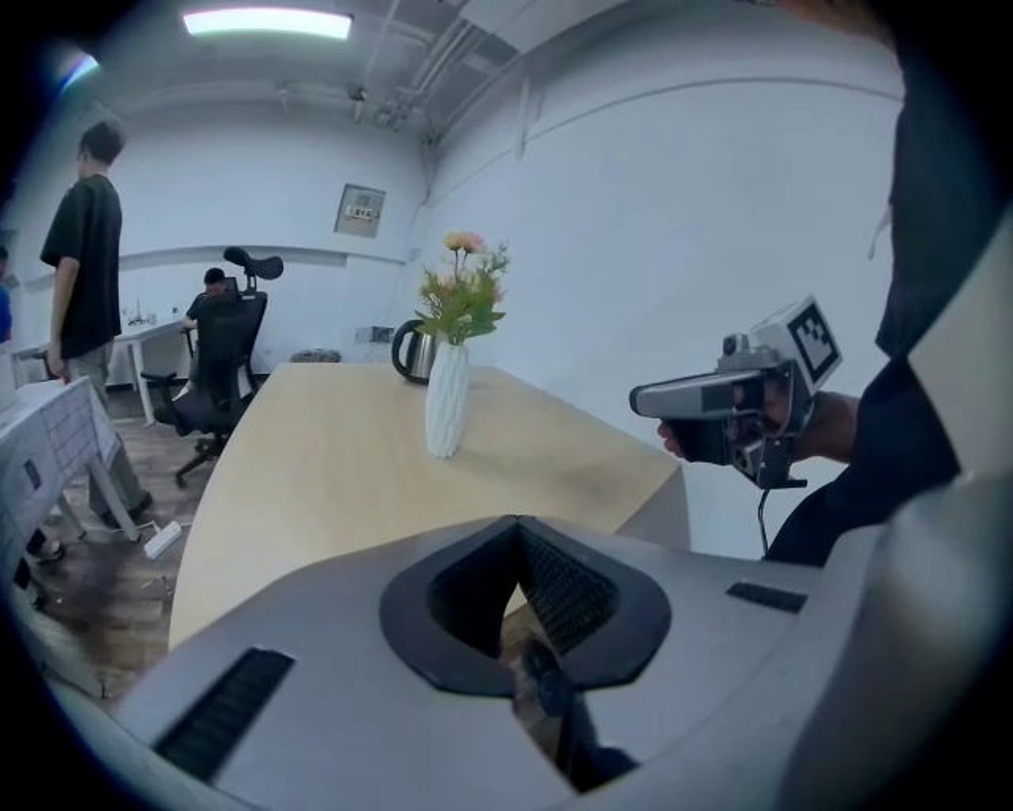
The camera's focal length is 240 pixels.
Query: What's the minimum gripper opening that fits around the white vase at (448,379)? (Unit: cm) Answer in JSON.
Result: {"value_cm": 6.6}
Query: Which sits further from the lens, the steel kettle at (417,368) or the white vase at (448,379)? Answer in JSON.
Result: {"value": "steel kettle"}
